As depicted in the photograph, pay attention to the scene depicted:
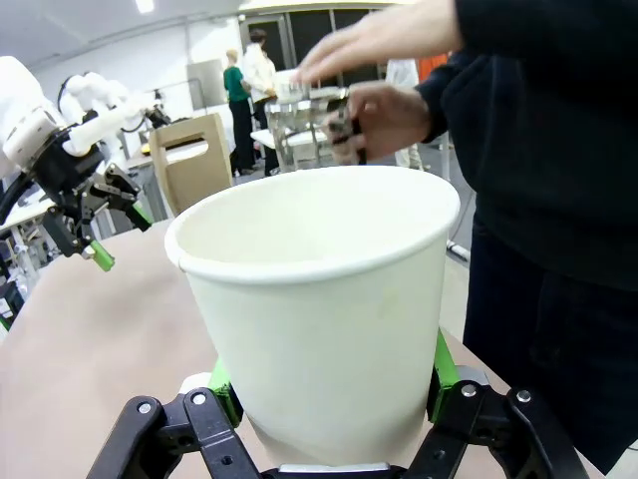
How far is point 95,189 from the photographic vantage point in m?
0.389

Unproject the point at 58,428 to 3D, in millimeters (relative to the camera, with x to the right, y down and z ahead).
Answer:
(-270, 187, 273)

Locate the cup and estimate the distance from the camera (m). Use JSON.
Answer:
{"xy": [319, 299], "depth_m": 0.073}

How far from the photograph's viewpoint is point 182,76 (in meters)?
5.253

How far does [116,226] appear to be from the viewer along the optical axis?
2.172 m

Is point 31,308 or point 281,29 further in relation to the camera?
point 281,29

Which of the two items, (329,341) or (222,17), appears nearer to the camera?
(329,341)

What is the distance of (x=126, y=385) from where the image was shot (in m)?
0.331

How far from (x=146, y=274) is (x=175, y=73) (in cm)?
582.9

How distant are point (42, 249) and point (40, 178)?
2.108 metres

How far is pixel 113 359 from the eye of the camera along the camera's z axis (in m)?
0.371

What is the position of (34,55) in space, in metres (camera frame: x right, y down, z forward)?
(-4.135, -2.794, 3.548)

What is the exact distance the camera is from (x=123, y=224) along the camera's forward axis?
2228mm

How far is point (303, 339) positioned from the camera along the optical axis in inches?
3.06

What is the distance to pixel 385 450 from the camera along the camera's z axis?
10.3cm

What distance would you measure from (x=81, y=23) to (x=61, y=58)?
4.760ft

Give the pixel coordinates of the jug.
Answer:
(311,115)

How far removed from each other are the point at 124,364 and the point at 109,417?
82mm
